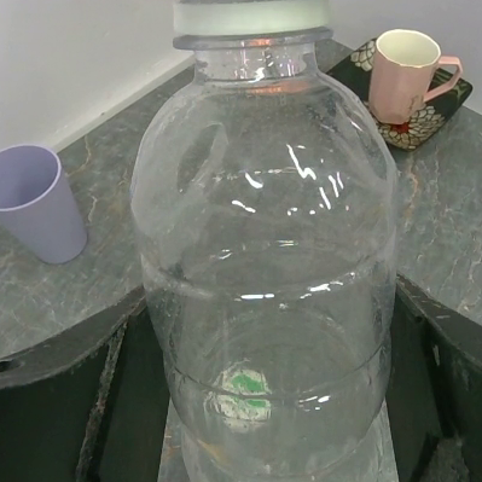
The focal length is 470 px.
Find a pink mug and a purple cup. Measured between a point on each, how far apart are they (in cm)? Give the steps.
Pink mug: pixel (406, 59), depth: about 63.2 cm
Purple cup: pixel (19, 185), depth: about 51.5 cm
Difference in the image plane: about 48.7 cm
Depth difference = 63.2 - 51.5 = 11.7 cm
Distance = sqrt(difference in the image plane^2 + depth difference^2) = sqrt(48.7^2 + 11.7^2) = 50.1 cm
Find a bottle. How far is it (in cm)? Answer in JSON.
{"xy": [263, 180], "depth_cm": 8.5}
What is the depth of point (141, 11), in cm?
68.9
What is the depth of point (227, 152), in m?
0.085
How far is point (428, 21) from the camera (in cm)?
73.7
